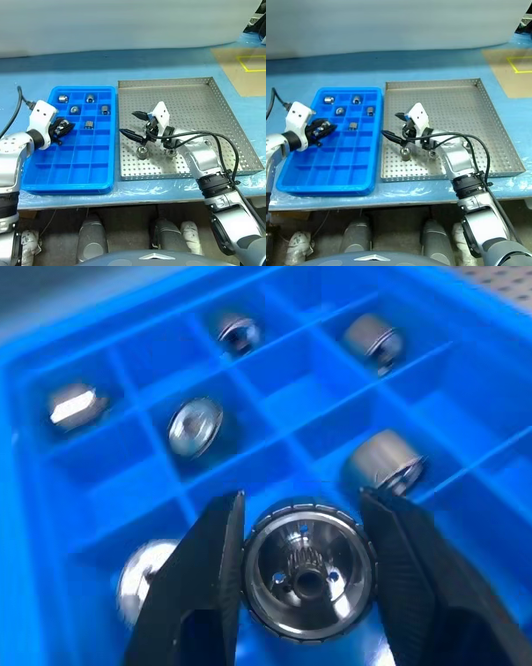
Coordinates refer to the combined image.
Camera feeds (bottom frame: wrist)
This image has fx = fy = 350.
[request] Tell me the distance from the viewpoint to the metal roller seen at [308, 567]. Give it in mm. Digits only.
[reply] 78
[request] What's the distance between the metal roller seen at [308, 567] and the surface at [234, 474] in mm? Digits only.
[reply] 87
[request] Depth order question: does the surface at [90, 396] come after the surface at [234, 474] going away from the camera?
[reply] yes
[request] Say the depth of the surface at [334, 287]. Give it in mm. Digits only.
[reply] 231
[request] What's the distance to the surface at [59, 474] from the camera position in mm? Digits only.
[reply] 165
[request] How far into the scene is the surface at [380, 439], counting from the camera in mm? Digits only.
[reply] 151
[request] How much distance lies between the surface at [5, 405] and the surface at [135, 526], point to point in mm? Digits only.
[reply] 88
